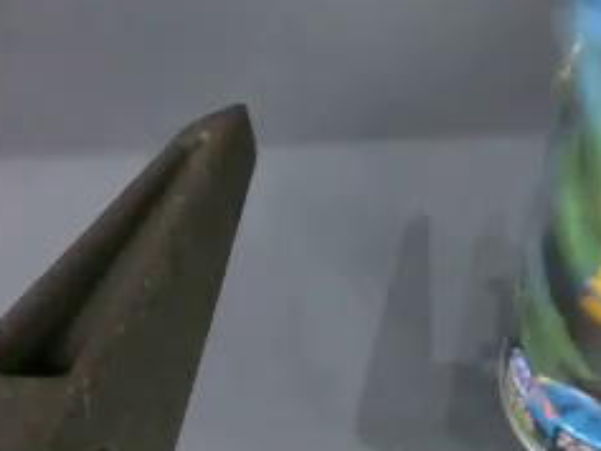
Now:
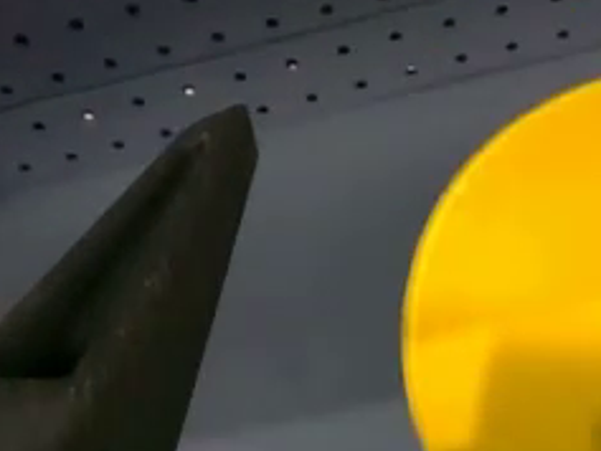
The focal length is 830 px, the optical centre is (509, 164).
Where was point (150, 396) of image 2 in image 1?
on the gripper
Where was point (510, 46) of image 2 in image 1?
out of view
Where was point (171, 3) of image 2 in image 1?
out of view
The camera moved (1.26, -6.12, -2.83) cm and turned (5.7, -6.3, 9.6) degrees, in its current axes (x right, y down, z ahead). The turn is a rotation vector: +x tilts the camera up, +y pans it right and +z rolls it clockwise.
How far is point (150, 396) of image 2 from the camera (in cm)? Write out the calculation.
Match in image 1: it moves with the camera, so can't triangulate
Depth by eye ≈ 8.9 cm
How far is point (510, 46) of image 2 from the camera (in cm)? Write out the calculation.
Match in image 1: out of view, so can't triangulate
Depth by eye ≈ 40.6 cm
